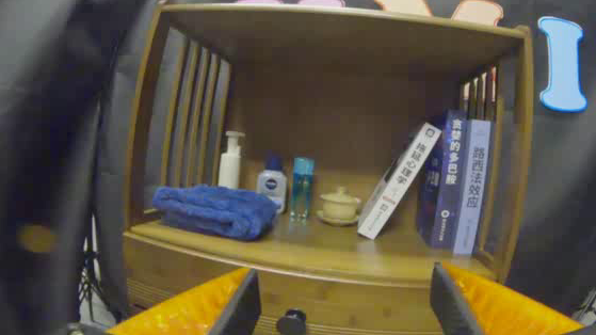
Operator: At what distance from the camera does the closed drawer at (340,321) appear? Give it in centimeters. Digits only.
Robot: 42.7
Operator: Tell me the depth offset from point (467,65) to point (559,219). Give it in centimeters. Digits only.
Robot: 16.9
Operator: Distance of point (288,149) from camera < 120 cm? Write 1 for yes and 0 for no.
Robot: 1
Operator: Who is nearer to the camera, point (49,150) or point (67,19)?
Robot: point (67,19)
Operator: What's the distance to point (403,164) from the camera position? Give it in centimeters. Digits only.
Robot: 58.9
Operator: Tell me if point (99,230) is nearer to the camera than 50 cm. Write 1 for yes and 0 for no.
Robot: 0
Operator: Please determine how far apart point (403,164) and point (559,219) are. Give it in centimeters. Digits only.
Robot: 55.6
Operator: distance from the closed drawer at (340,321) to point (467,65)? Give it in centimeters. Digits only.
Robot: 54.3
